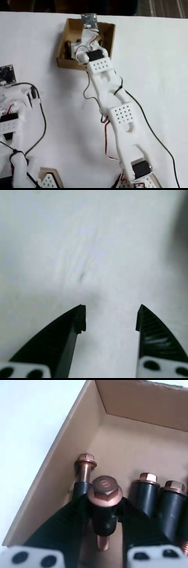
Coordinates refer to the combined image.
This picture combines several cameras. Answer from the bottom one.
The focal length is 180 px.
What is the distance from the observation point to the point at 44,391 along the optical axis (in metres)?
0.245

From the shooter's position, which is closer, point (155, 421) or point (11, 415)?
point (155, 421)

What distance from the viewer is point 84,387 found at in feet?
0.494

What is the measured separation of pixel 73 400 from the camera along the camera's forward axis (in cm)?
22.5

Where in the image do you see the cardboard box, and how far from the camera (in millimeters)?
[56,482], 149 millimeters

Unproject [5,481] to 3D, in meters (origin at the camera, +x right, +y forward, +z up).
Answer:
(-0.099, 0.208, -0.008)

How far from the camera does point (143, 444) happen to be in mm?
173

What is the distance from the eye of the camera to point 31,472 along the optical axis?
0.203 meters

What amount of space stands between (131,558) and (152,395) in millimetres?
126

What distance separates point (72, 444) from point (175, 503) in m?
0.097

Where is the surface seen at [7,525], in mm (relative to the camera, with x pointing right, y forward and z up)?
(-87, 187, -52)

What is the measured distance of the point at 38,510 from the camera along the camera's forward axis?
0.138 meters

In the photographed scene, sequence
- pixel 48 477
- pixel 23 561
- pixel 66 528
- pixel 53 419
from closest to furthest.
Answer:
pixel 23 561
pixel 66 528
pixel 48 477
pixel 53 419

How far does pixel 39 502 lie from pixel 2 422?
6.36 inches

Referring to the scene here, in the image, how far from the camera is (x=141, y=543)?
0.272 feet

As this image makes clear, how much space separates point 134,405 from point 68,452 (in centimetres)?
7.5

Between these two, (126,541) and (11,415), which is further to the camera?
(11,415)

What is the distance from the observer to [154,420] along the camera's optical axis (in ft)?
0.554
